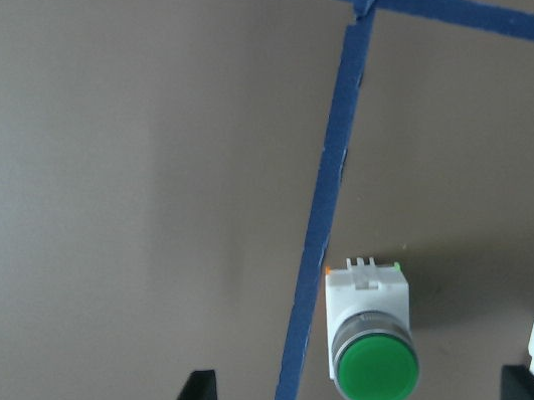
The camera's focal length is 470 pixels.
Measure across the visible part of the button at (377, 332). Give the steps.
Real size: about 3.1 cm
Opposite edges: (326, 337), (411, 330)
Size in pixels = sqrt((411 - 326)^2 + (337 - 330)^2) = 85 px
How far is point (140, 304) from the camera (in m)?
0.204
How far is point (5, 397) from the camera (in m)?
0.213
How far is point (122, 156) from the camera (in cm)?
19.1
